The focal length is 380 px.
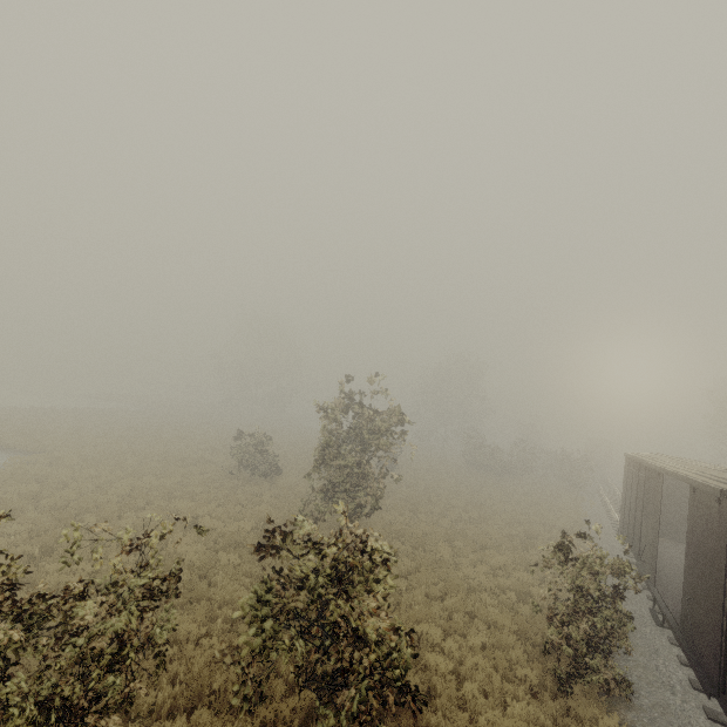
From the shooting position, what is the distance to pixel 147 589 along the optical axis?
17.4ft

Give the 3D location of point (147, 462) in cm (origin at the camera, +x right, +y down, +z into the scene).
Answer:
(-1270, 588, 2226)

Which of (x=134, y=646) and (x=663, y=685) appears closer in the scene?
(x=134, y=646)

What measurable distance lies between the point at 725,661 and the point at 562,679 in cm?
326

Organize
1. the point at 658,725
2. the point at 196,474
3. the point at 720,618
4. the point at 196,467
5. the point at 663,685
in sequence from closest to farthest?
1. the point at 720,618
2. the point at 658,725
3. the point at 663,685
4. the point at 196,474
5. the point at 196,467

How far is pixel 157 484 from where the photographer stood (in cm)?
1809

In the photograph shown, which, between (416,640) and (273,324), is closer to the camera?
(416,640)

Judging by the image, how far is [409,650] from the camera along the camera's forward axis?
21.5ft

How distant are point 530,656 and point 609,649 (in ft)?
6.60

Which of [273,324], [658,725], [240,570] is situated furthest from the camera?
[273,324]

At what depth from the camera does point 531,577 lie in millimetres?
14420

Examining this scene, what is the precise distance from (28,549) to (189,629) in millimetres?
5997

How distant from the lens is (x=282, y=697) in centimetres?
752

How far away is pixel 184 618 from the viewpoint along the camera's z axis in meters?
8.62

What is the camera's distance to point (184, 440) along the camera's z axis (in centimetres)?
3057

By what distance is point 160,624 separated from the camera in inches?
210

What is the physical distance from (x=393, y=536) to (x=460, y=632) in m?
6.70

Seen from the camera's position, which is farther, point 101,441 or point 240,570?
point 101,441

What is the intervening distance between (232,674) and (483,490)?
2565 centimetres

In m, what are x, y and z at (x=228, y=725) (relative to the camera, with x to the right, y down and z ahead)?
(-2.15, 5.79, 6.04)
